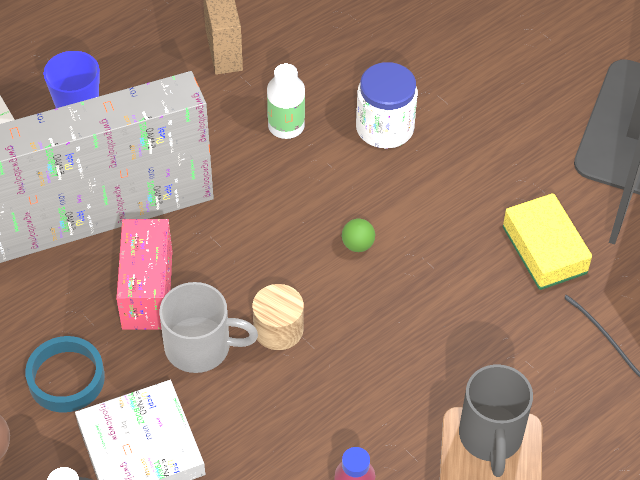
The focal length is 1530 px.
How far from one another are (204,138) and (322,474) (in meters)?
0.441

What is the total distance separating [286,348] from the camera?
1874mm

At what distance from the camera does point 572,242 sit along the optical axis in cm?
192.3

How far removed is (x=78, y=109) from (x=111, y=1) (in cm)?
41.5

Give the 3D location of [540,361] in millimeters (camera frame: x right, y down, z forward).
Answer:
(269, 148, 1869)

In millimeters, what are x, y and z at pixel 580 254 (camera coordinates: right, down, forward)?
(325, 18, 1913)

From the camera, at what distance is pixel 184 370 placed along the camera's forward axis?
185.4 cm

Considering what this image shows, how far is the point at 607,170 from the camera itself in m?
2.028

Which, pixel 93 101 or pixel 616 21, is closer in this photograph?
pixel 93 101

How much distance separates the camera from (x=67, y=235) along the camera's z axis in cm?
194.9

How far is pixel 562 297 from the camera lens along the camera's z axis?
6.309 feet

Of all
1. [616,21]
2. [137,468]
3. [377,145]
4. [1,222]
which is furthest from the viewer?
[616,21]

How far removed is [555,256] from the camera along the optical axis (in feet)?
6.268

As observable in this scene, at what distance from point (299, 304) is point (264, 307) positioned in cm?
4.2

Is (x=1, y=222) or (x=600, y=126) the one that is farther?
(x=600, y=126)

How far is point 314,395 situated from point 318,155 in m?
0.367

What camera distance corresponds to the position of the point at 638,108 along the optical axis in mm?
2011
